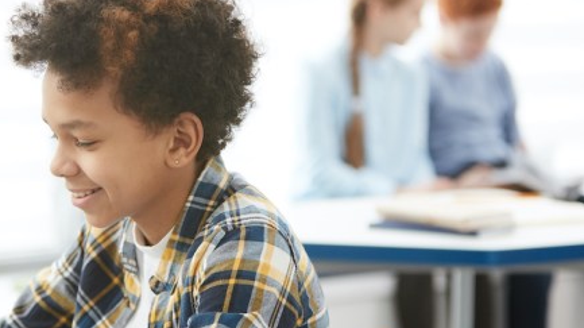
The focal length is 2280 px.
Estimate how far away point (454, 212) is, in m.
3.896
